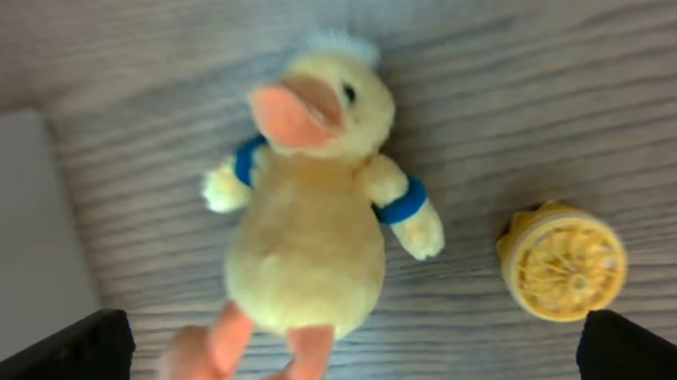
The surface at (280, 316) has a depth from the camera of 16.5 centimeters.
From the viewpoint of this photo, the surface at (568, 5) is 19.6 centimeters away.
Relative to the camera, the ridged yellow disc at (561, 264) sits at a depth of 20.5 centimeters.
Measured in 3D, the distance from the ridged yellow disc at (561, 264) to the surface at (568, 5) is 11.2 centimeters.
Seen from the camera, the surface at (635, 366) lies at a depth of 7.7 centimeters.
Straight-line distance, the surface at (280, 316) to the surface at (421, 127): 10.5 centimeters.
